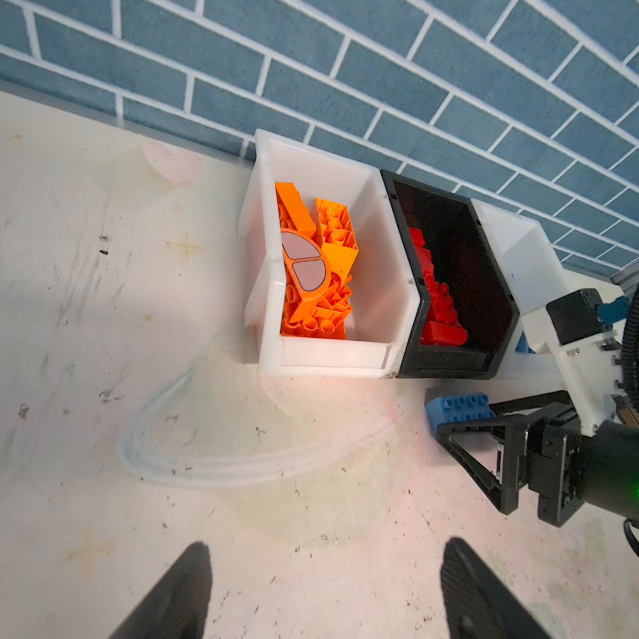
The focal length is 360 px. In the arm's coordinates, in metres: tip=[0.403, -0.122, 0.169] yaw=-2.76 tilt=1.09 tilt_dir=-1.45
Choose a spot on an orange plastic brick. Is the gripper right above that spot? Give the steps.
Orange plastic brick: at (289, 198)
Where the gripper would land: (212, 566)
Gap right in the image ≈ 0.012 m
Gap up in the image ≈ 0.247 m
Image right, in the arm's axes = (cos(yaw), sin(yaw)) = (cos(-2.76), sin(-2.76)) = (-0.928, -0.372)
Image up, in the arm's axes = (-sin(yaw), cos(yaw)) = (0.372, -0.928)
Move = gap right · image right + gap up · image up = 0.012 · (-0.928, -0.372) + 0.247 · (0.372, -0.928) = (0.081, -0.234) m
New position = tip + move = (0.403, -0.122) + (0.081, -0.234) = (0.484, -0.356) m
Length of the move = √(0.081² + (-0.234)²) = 0.248 m
Lined up (within 0.02 m)? 0.248 ≥ 0.02, so no
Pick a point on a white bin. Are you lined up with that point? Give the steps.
White bin: at (325, 176)
Where the gripper would land: (212, 566)
Gap right in the image ≈ 0.042 m
Gap up in the image ≈ 0.286 m
Image right, in the arm's axes = (cos(yaw), sin(yaw)) = (cos(-2.76), sin(-2.76)) = (-0.928, -0.372)
Image up, in the arm's axes = (-sin(yaw), cos(yaw)) = (0.372, -0.928)
Move = gap right · image right + gap up · image up = 0.042 · (-0.928, -0.372) + 0.286 · (0.372, -0.928) = (0.067, -0.281) m
New position = tip + move = (0.403, -0.122) + (0.067, -0.281) = (0.470, -0.403) m
Length of the move = √(0.067² + (-0.281)²) = 0.289 m
Lined up (within 0.02 m)? 0.289 ≥ 0.02, so no
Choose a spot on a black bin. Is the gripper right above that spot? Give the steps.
Black bin: at (428, 209)
Where the gripper would land: (212, 566)
Gap right in the image ≈ 0.167 m
Gap up in the image ≈ 0.311 m
Image right, in the arm's axes = (cos(yaw), sin(yaw)) = (cos(-2.76), sin(-2.76)) = (-0.928, -0.372)
Image up, in the arm's axes = (-sin(yaw), cos(yaw)) = (0.372, -0.928)
Move = gap right · image right + gap up · image up = 0.167 · (-0.928, -0.372) + 0.311 · (0.372, -0.928) = (-0.039, -0.351) m
New position = tip + move = (0.403, -0.122) + (-0.039, -0.351) = (0.364, -0.473) m
Length of the move = √((-0.039)² + (-0.351)²) = 0.353 m
Lined up (within 0.02 m)? 0.353 ≥ 0.02, so no
